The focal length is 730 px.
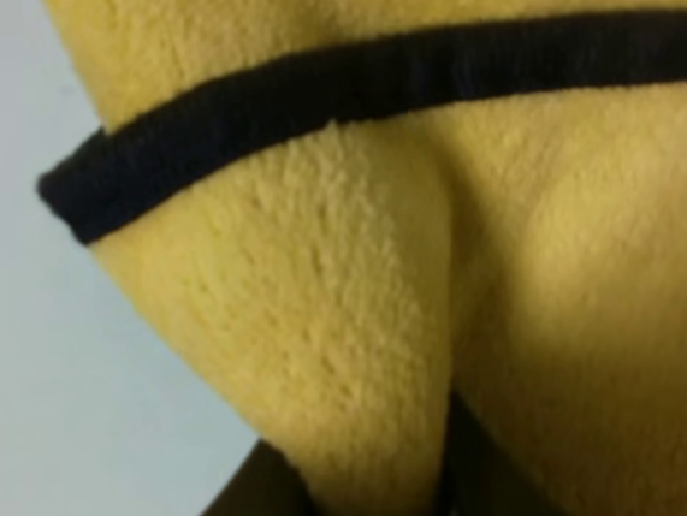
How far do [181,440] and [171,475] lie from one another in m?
0.010

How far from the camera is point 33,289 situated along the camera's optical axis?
17.2 centimetres

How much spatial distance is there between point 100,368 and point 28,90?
6.6 centimetres

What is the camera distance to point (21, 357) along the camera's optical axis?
7.00 inches

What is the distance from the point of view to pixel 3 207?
168 millimetres

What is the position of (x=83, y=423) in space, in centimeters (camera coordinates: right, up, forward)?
(-6.4, -4.1, 18.0)

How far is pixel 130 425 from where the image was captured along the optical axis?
0.583ft

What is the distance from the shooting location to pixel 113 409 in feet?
0.582

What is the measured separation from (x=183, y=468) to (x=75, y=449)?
1.11 inches

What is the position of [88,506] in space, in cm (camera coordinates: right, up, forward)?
(-6.4, -6.3, 18.6)

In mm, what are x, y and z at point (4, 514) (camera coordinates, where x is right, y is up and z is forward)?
(-88, -66, 191)

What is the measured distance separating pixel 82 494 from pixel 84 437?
0.64 inches

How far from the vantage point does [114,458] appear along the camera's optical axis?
0.181m

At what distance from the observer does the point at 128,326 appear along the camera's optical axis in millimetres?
171

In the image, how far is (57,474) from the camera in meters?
0.185

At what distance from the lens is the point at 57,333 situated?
17.4 cm

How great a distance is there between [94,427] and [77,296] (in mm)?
34
